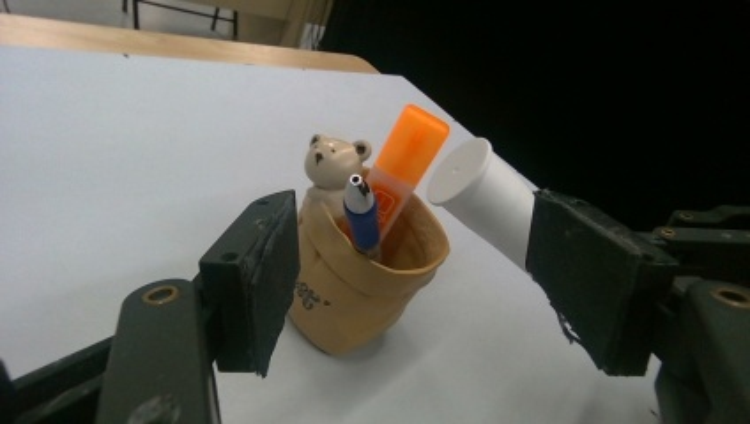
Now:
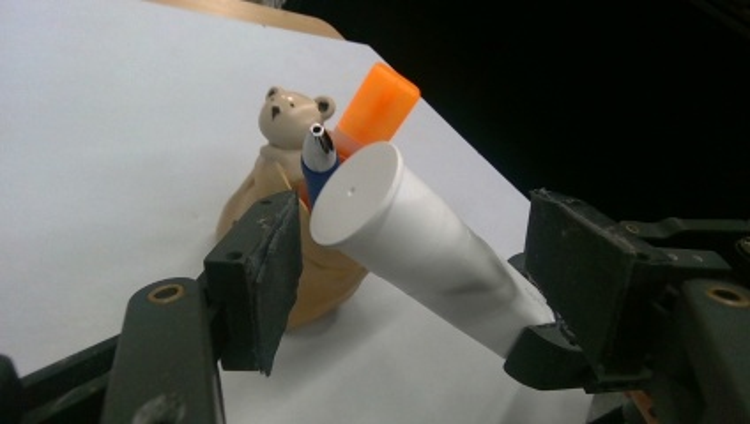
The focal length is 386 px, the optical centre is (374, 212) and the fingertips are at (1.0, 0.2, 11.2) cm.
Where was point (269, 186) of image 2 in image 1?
[316, 222]
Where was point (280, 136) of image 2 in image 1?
[324, 179]
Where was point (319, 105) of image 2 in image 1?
[357, 148]
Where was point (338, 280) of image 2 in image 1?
[383, 306]
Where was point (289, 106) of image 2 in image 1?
[330, 152]
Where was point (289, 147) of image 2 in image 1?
[332, 188]
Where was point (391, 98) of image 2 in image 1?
[423, 136]
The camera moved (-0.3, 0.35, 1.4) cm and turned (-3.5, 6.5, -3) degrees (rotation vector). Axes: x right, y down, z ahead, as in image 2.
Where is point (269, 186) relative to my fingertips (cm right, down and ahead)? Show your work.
In image 1: (316, 222)
Lens distortion: small
Without the rotation = (316, 222) rotated by (3.5, -6.5, 3) degrees = (270, 194)
Shift in y = 194 − 186 = 8 px, too small to triangulate
Depth ≈ 16.5 cm
Right of the camera = (x − centre x) × depth / focal length = (269 − 374) × 16.5 / 386 = -4.5 cm
Down from the camera = (y − centre y) × depth / focal length = (186 − 212) × 16.5 / 386 = -1.1 cm
From the fingertips = (right, down, depth) − fingertips = (-4.5, -1.1, 16.5) − (1.0, 0.2, 11.2) = (-5.5, -1.3, 5.3) cm
Between the fingers? no
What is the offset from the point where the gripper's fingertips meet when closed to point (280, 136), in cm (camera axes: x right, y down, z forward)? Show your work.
In image 1: (324, 179)
Lens distortion: small
Without the rotation = (324, 179) rotated by (3.5, -6.5, 3) degrees = (281, 150)
Shift in y = 150 − 136 = 14 px
Pixels from centre = 150 − 212 = -62 px
Depth = (focal length × move down − pixels from centre × move ahead) / shift = (386 × 0.35 − (-62) × 1.4) / 14 = (135.1 − (-86.8)) / 14 = 221.9 / 14 = 15.8 cm
Right of the camera = (x − centre x) × depth / focal length = (280 − 374) × 15.8 / 386 = -3.8 cm
Down from the camera = (y − centre y) × depth / focal length = (136 − 212) × 15.8 / 386 = -3.1 cm
From the fingertips = (right, down, depth) − fingertips = (-3.8, -3.1, 15.8) − (1.0, 0.2, 11.2) = (-4.8, -3.3, 4.6) cm
Between the fingers? no
